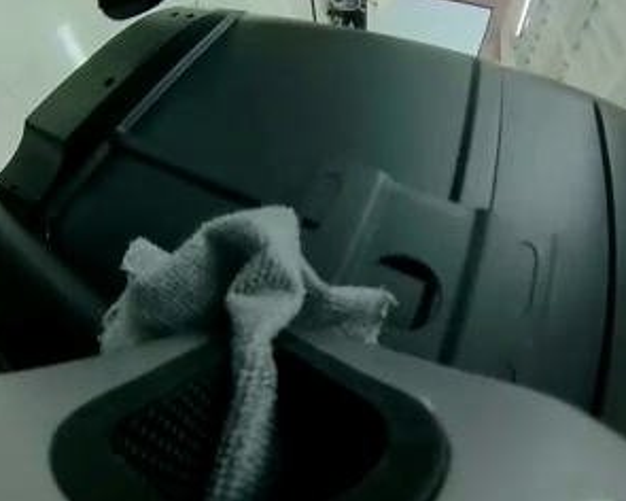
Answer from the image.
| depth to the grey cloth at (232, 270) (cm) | 11.6 |
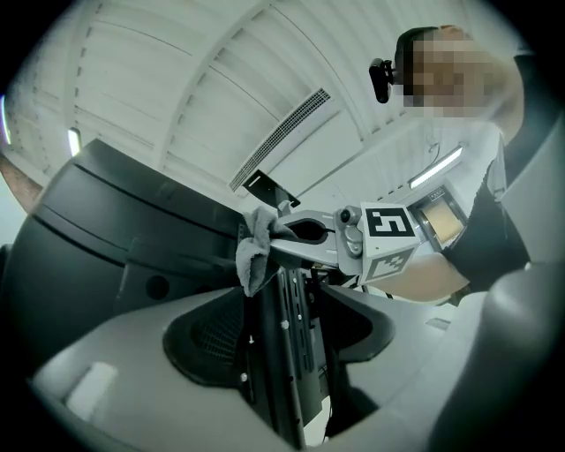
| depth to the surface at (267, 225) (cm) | 15.7 |
